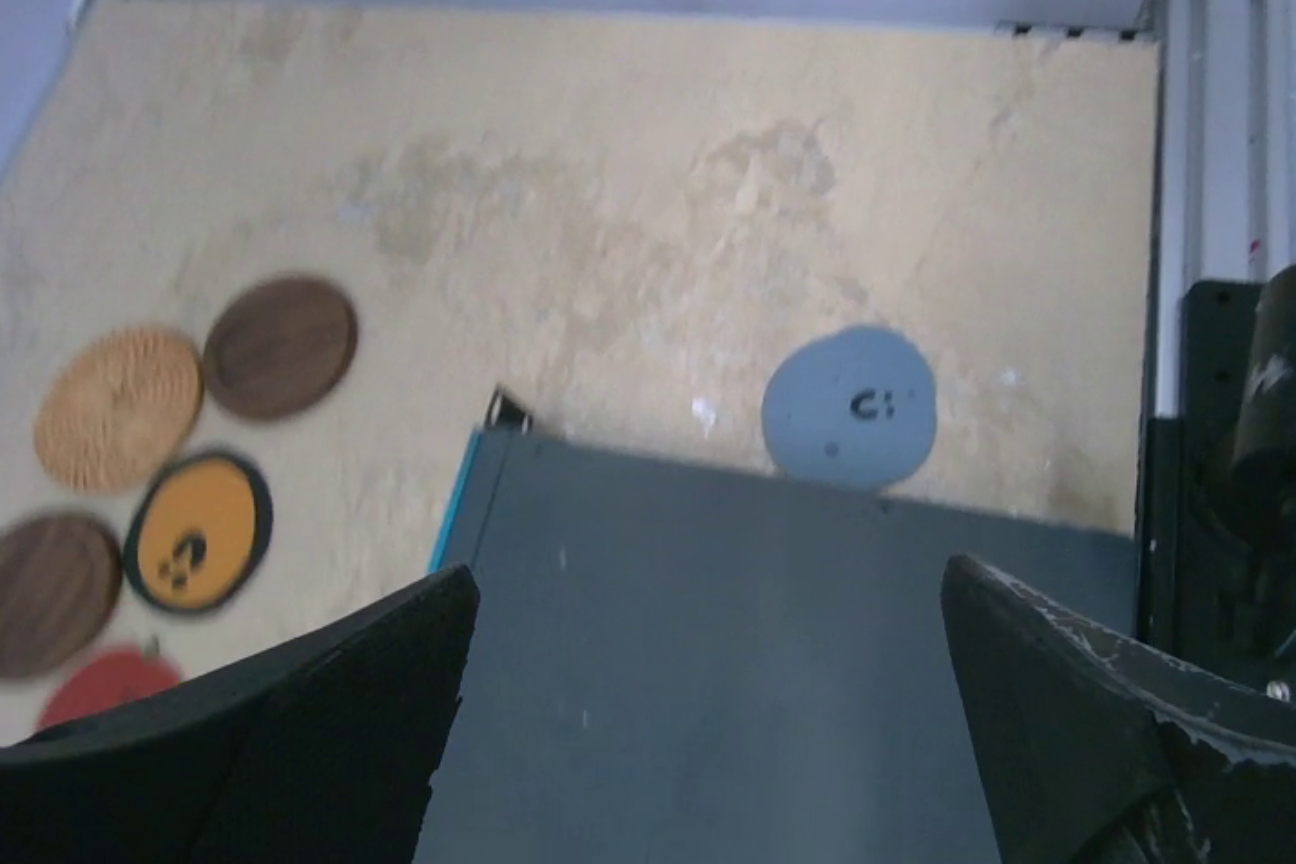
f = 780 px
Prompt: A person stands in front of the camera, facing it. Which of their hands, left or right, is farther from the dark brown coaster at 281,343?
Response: left

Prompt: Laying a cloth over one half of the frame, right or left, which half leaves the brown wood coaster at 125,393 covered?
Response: left

